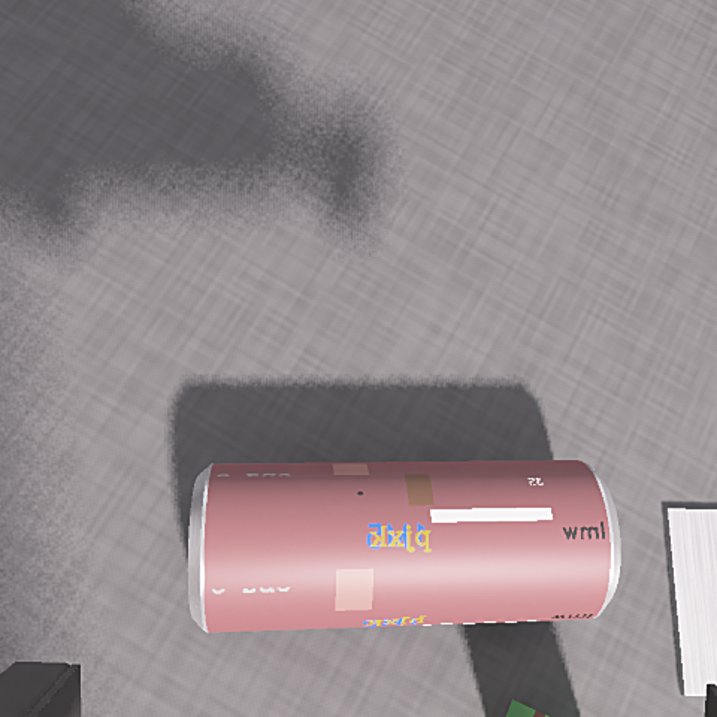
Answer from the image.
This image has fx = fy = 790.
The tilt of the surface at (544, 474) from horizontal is 49 degrees.
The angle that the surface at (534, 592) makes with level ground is 41 degrees.
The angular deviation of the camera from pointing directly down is 17 degrees.
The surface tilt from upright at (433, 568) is 69 degrees.
